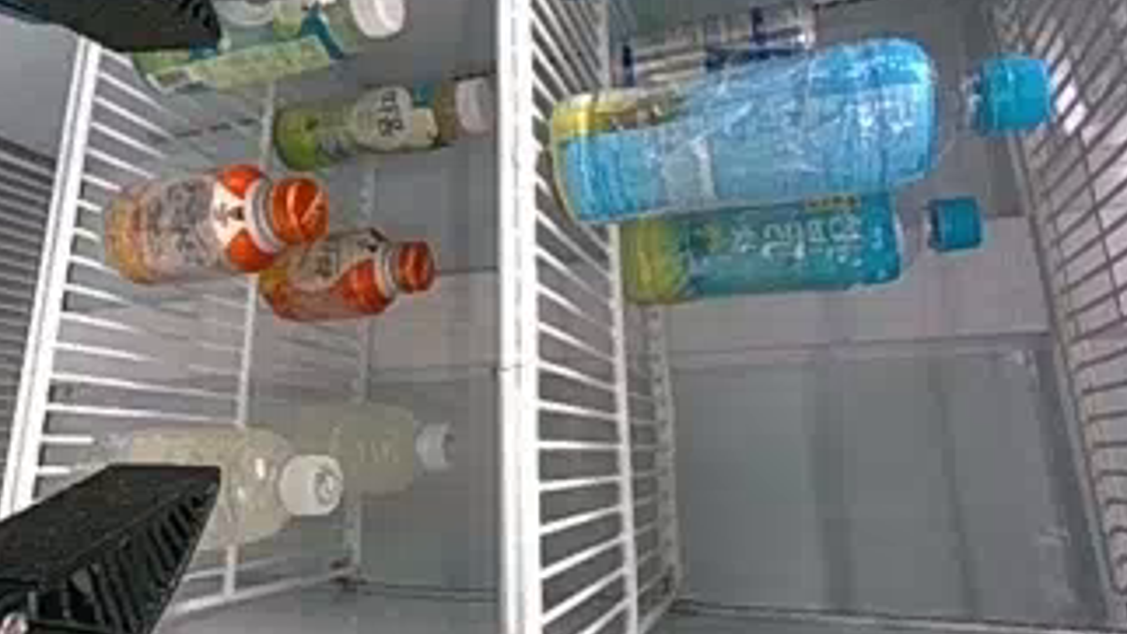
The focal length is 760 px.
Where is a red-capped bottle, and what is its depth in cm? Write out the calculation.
Position in the image: (337, 281)
Edge pixels: (260, 283), (431, 267)
Span in the image = sqrt((431 - 260)**2 + (283 - 267)**2) = 172 px
Real span ~ 13.5 cm
Distance from the camera = focal length * real span / span in the image = 760 * 13.5 / 172 = 59.7 cm
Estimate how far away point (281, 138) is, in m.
0.616
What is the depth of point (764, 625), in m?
0.512
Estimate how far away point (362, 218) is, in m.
0.735
